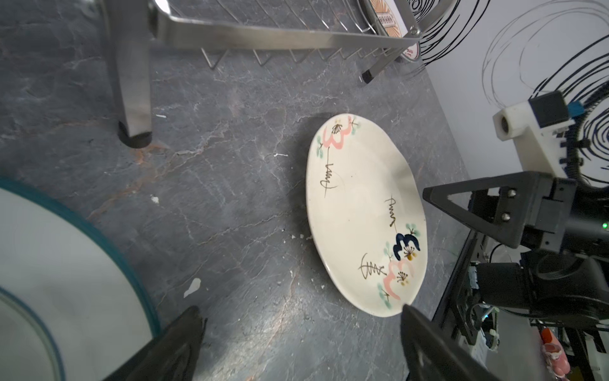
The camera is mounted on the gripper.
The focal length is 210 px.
For this image, determine the depth of the point at (541,159).
A) 8 cm B) 5 cm C) 13 cm D) 21 cm
D
Would you say the point at (380,226) sits under 50 cm away from the camera?
A) No B) Yes
B
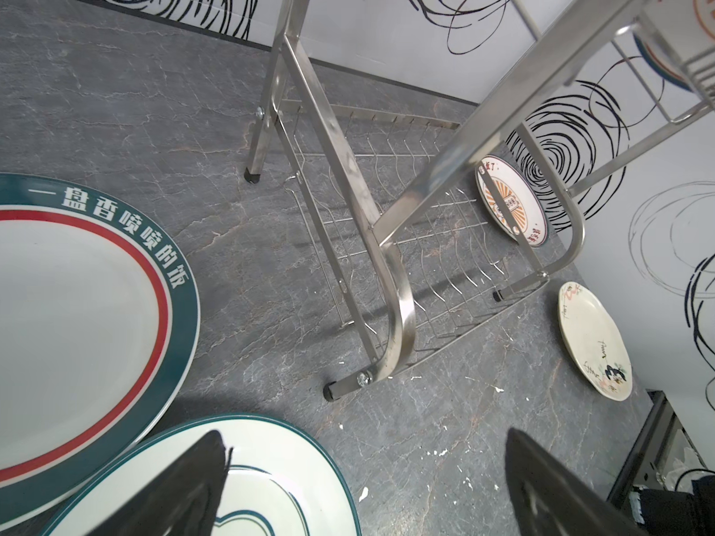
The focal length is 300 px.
For this image, determine the depth of the point at (208,365).
A) 49 cm B) 24 cm
B
Would you say the point at (170,51) sits under 50 cm away from the camera?
A) Yes B) No
A
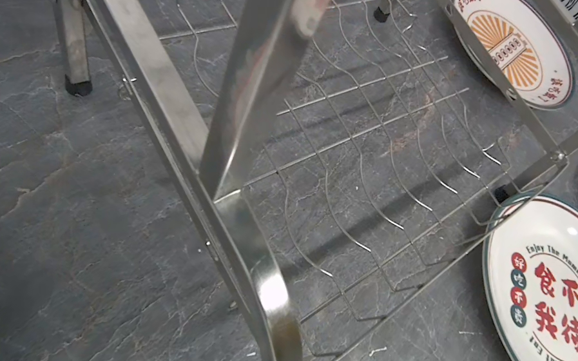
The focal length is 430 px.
For this image, determine the depth of the point at (356,234).
A) 35 cm B) 52 cm C) 79 cm
A
Would you say the point at (481,191) sits under 60 cm away from the camera?
A) No B) Yes
B
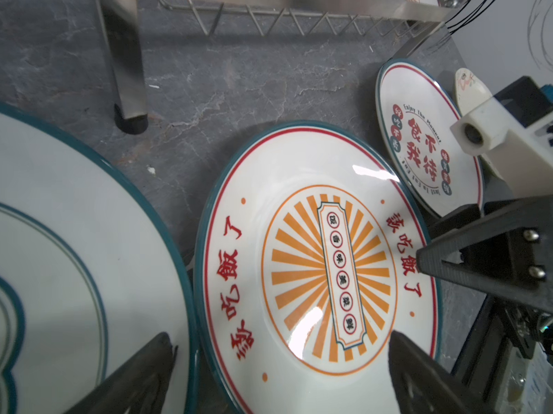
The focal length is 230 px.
For this image, determine the depth of the point at (312,106).
A) 78 cm B) 41 cm C) 21 cm D) 11 cm
C
Would you say the point at (350,190) sits under 12 cm away from the camera?
A) No B) Yes
A
